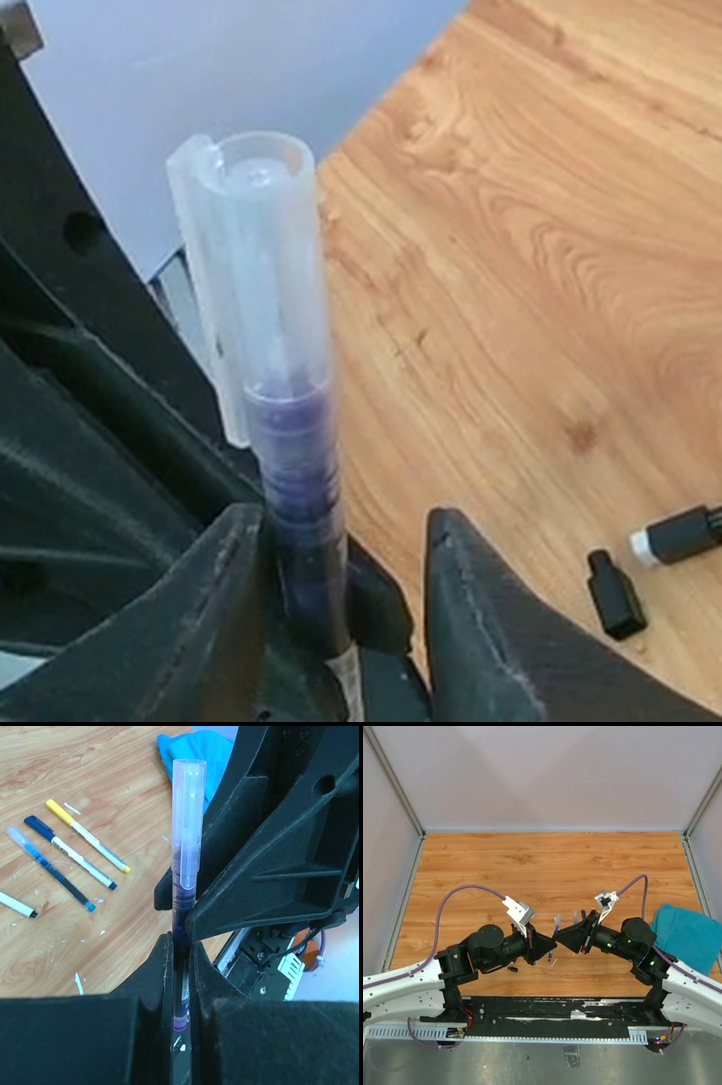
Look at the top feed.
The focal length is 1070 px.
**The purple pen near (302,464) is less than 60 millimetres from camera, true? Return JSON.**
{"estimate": false}

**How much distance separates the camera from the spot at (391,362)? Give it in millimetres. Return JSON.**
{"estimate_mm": 558}

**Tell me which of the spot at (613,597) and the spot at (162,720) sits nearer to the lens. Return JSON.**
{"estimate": "spot at (162,720)"}

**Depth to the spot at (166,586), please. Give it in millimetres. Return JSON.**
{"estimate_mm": 110}

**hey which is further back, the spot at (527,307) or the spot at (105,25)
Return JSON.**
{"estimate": "spot at (105,25)"}

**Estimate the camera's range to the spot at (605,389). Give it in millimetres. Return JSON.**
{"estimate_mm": 451}

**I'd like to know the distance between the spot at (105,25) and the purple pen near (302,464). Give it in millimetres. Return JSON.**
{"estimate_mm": 630}

